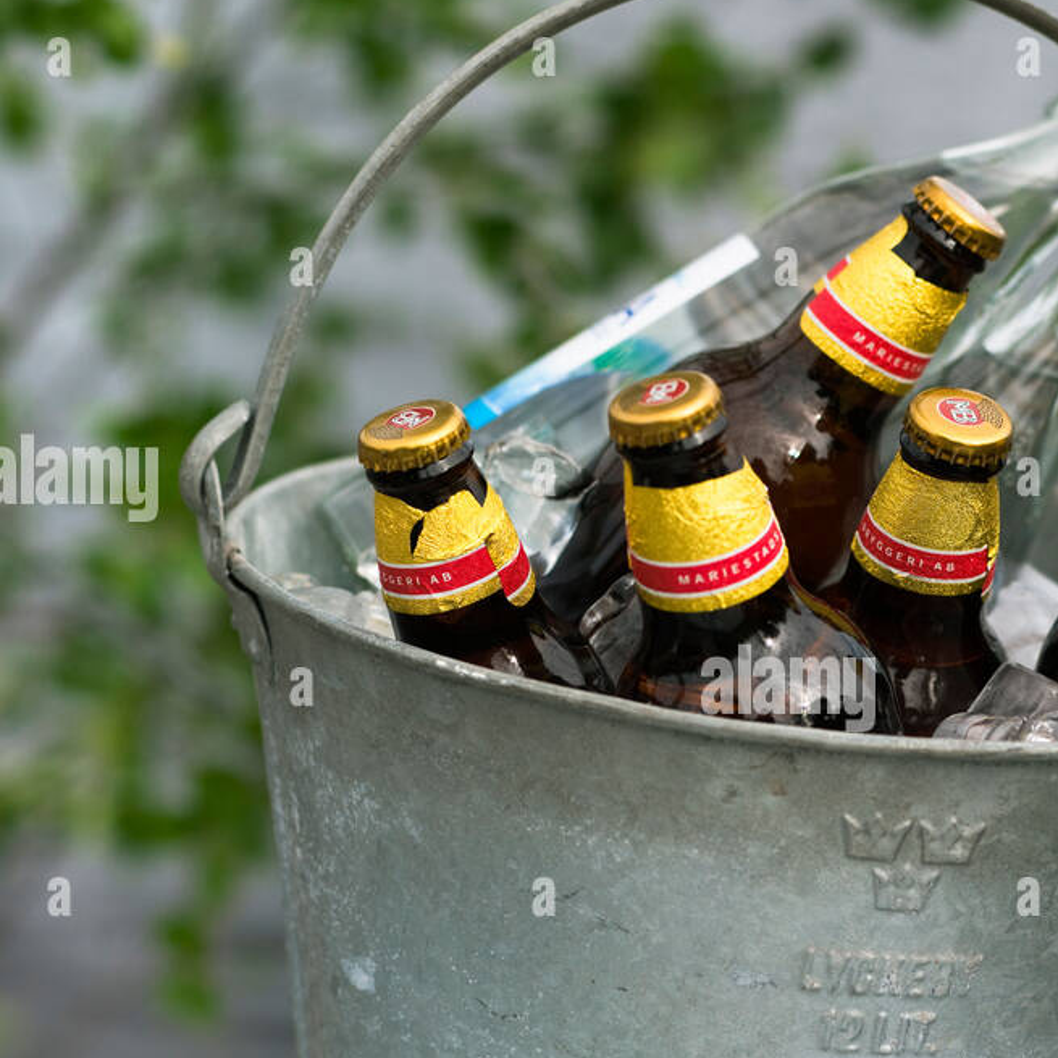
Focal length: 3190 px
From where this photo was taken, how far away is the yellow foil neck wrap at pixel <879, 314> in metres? The camera is 0.880 m from the yellow foil neck wrap at pixel <879, 314>.
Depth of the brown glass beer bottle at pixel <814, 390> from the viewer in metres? Close to 0.931 m.
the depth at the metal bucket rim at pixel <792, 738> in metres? The depth is 0.788 m.
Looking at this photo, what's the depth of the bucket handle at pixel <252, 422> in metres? Around 0.875 m.
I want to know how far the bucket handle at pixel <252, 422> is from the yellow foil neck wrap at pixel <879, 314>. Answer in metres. 0.175 m
